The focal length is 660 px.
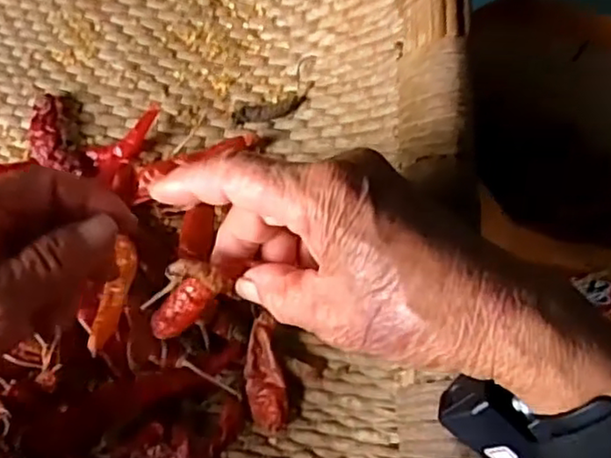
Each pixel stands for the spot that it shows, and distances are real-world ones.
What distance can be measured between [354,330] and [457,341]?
0.04 m

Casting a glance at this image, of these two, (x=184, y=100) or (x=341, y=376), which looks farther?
(x=184, y=100)

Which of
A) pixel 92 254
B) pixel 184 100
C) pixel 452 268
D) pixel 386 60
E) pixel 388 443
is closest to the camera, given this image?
pixel 452 268

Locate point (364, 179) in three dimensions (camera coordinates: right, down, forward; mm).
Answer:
(21, -17, 226)

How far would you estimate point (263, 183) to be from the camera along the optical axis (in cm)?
23.2

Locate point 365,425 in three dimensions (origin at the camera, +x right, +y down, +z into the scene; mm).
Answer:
(30, 96, 325)

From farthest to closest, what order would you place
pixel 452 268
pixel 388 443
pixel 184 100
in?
pixel 184 100 → pixel 388 443 → pixel 452 268

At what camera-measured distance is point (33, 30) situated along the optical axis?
1.418 feet

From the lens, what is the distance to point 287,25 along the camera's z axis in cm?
43.7

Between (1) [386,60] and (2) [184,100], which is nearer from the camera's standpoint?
(1) [386,60]

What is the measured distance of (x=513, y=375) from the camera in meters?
0.21

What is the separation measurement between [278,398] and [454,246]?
153 millimetres

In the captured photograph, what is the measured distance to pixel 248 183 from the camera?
0.772 ft

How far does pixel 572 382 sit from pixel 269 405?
16.9 cm

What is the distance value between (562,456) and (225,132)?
0.28 meters

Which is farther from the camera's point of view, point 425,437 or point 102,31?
point 102,31

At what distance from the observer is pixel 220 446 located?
0.33m

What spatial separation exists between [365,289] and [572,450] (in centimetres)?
8.6

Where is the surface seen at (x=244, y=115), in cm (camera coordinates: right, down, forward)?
(-3.8, -7.1, 41.2)

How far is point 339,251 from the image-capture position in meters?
0.22

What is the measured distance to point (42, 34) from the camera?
430 mm

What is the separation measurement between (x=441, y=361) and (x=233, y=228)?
10.2cm

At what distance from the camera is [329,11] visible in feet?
1.38
